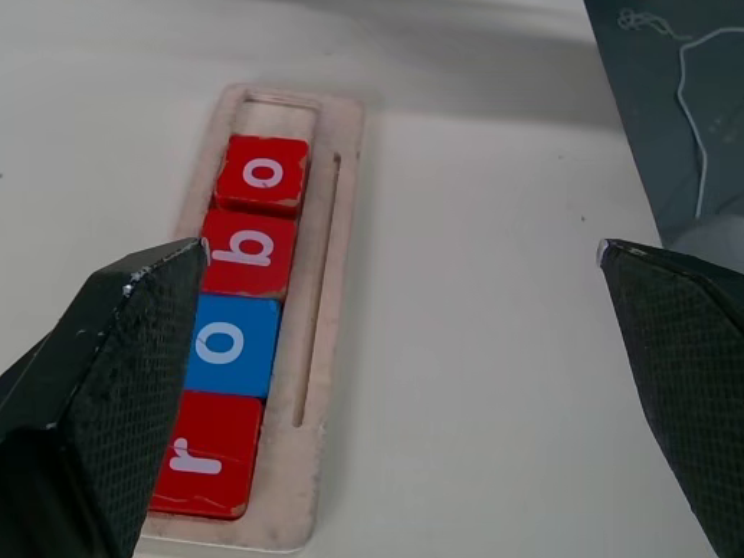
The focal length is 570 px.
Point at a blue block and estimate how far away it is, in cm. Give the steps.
Position in the image: (233, 340)
Edges: (226, 393), (239, 297)
Apparent size = √((239 − 226)² + (393 − 297)²) = 97 px
Real size ≈ 3.1 cm
Distance from the camera = focal length × real size ÷ apparent size = 570 × 3.1 ÷ 97 = 18.2 cm
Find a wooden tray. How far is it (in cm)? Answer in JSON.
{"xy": [279, 519], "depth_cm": 15.3}
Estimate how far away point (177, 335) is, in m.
0.089
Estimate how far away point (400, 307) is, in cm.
19.5
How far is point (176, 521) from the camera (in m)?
0.149
